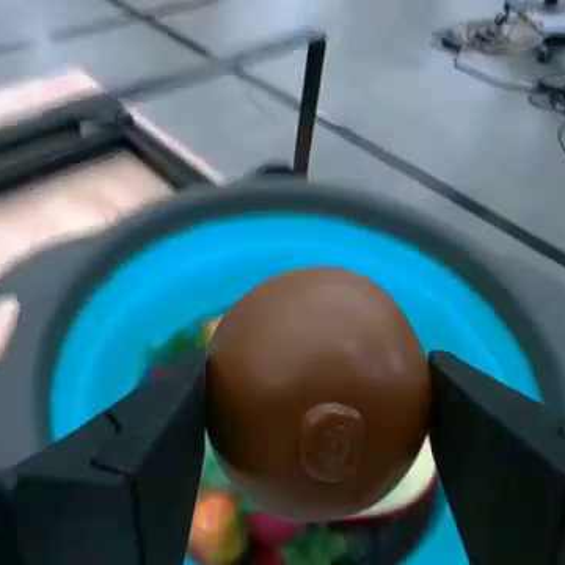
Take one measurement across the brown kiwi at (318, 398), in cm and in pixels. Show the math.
Physical size ≈ 4.8 cm
Edges: (318, 267), (318, 520)
Apparent size = 520 - 267 = 253 px
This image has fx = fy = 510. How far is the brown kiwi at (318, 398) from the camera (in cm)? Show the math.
Distance from the camera = focal length · physical size / apparent size = 510 · 4.8 / 253 = 9.7 cm
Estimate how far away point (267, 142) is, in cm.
203.3
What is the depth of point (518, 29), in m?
2.906
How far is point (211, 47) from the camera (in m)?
2.659
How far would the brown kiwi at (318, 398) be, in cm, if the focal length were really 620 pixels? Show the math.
Distance from the camera = focal length · physical size / apparent size = 620 · 4.8 / 253 = 11.8 cm
